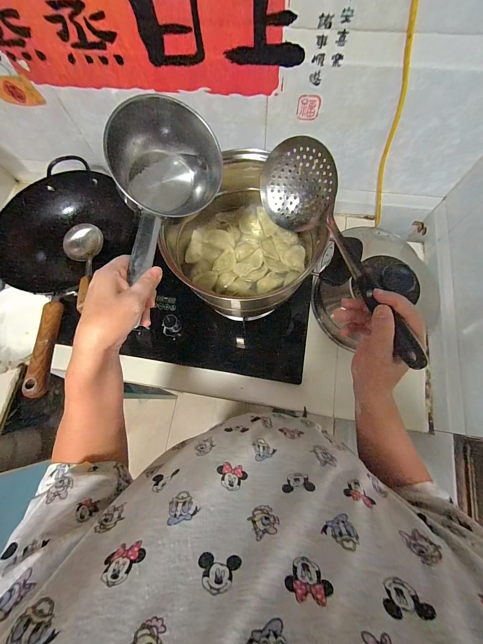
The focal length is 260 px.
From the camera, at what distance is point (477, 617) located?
16.9cm

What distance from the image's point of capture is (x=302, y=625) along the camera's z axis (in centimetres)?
16.1

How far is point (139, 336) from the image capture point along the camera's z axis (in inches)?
26.19

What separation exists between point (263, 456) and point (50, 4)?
75.0cm

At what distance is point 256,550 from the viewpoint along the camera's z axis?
20.1 cm

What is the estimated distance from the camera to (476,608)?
17.4cm

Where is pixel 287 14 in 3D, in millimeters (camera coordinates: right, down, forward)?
(68, -458, 395)

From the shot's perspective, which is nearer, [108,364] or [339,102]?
[108,364]

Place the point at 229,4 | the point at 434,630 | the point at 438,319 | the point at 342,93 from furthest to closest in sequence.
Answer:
the point at 438,319 > the point at 342,93 > the point at 229,4 > the point at 434,630

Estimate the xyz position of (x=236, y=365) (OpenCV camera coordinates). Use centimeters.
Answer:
(-1.4, 11.1, 67.9)

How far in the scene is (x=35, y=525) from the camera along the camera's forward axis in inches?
9.27

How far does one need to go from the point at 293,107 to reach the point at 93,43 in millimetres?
375

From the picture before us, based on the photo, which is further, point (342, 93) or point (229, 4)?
point (342, 93)

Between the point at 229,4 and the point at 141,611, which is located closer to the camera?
the point at 141,611

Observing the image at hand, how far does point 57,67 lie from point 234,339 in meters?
0.668

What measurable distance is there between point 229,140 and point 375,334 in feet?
1.774

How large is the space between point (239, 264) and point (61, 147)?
1.920 feet

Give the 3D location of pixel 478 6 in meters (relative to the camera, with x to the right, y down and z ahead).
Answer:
(0.323, -0.430, 0.361)

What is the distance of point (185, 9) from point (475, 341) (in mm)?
756

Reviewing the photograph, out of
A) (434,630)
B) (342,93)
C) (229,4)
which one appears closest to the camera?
(434,630)

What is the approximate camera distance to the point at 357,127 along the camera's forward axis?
532 millimetres

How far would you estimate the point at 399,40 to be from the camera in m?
0.401

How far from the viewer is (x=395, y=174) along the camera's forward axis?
61.0 centimetres
